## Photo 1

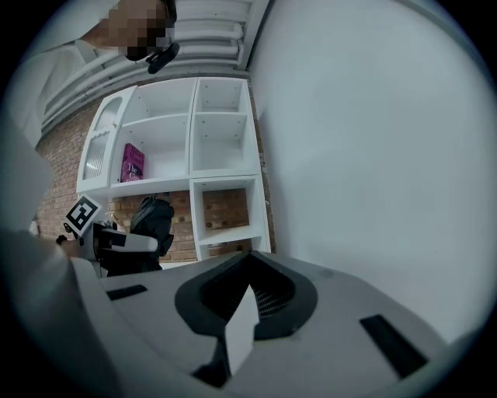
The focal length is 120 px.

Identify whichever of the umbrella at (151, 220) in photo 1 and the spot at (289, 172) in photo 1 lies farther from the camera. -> the spot at (289, 172) in photo 1
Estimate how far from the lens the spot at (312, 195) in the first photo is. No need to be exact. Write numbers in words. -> forty-five centimetres
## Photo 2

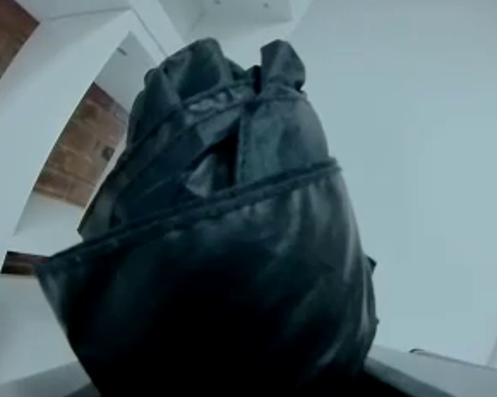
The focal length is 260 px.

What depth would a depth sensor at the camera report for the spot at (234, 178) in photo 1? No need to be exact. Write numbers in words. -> forty-seven centimetres
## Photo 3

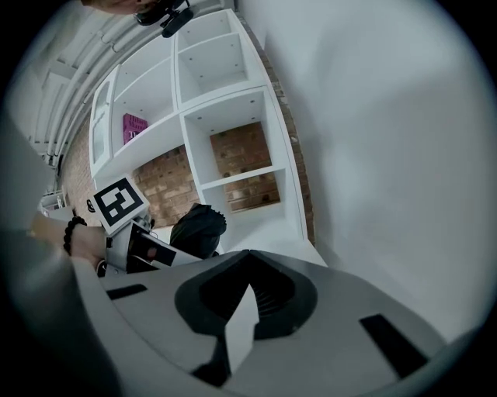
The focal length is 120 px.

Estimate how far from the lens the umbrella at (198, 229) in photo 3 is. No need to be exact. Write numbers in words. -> seventeen centimetres
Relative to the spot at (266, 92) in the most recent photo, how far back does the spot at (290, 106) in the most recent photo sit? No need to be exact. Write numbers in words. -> twenty-six centimetres
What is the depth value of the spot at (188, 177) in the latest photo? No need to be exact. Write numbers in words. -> sixty-five centimetres
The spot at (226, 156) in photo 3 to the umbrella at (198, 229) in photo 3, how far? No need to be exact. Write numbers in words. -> fifty-two centimetres
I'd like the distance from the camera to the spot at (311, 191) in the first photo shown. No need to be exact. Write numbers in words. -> forty-six centimetres
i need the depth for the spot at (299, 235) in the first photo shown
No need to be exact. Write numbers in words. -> fifty-four centimetres
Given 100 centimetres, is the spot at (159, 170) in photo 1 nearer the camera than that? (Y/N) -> Y
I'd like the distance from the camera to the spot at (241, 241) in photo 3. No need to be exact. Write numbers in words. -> forty-three centimetres
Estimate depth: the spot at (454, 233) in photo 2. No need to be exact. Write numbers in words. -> fifty centimetres
